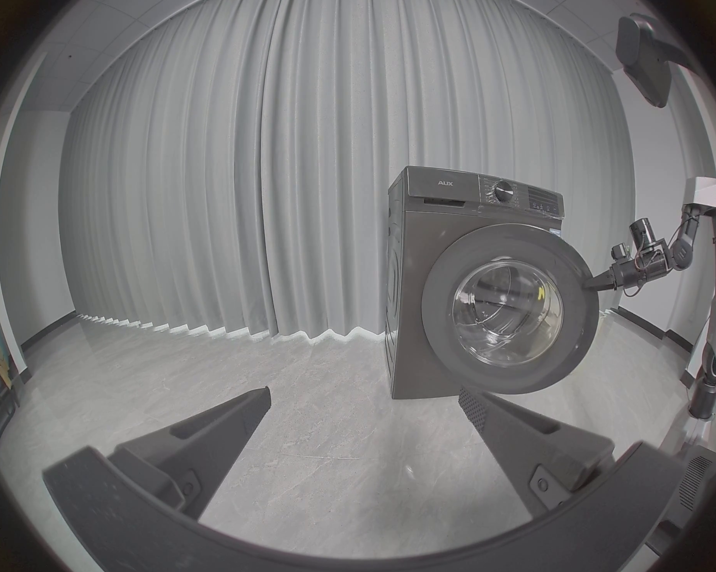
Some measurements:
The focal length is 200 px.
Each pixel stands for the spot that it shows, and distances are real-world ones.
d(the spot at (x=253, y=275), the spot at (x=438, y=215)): 40.9 inches
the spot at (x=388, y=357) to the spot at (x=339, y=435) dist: 16.6 inches
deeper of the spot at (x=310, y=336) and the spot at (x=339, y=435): The spot at (x=310, y=336)
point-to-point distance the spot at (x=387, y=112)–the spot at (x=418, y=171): 27.4 inches
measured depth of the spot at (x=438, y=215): 20.4 inches
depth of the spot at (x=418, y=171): 19.2 inches
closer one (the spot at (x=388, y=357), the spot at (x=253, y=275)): The spot at (x=388, y=357)
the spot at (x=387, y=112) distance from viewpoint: 33.1 inches
